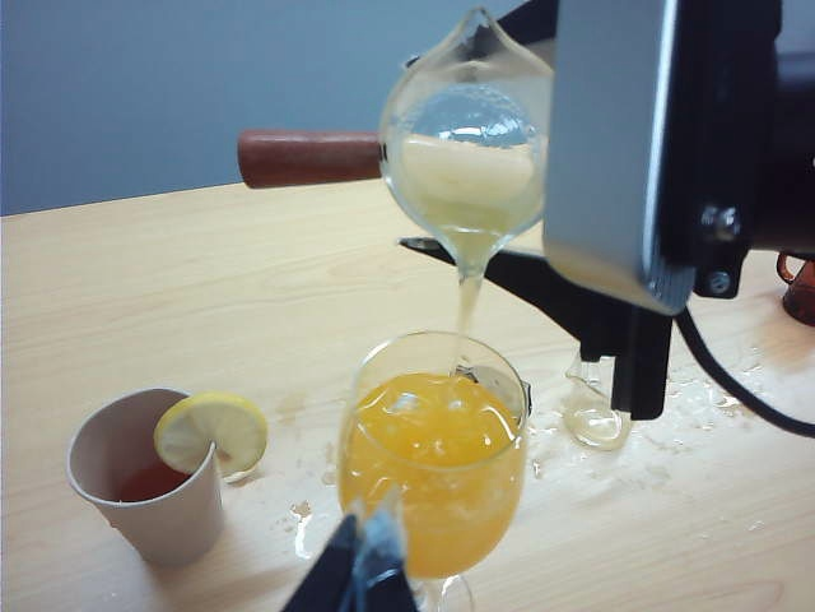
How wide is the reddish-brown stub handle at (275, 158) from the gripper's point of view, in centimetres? Approximately 1.6 centimetres.
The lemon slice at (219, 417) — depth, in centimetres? Approximately 31.0 centimetres.
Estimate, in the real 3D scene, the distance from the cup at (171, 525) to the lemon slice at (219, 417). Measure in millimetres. Approximately 63 millimetres.
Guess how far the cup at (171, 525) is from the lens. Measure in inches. Approximately 12.3 inches.
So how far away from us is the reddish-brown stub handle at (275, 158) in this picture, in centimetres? Approximately 18.4 centimetres.
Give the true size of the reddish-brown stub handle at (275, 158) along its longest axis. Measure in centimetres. Approximately 4.4 centimetres.
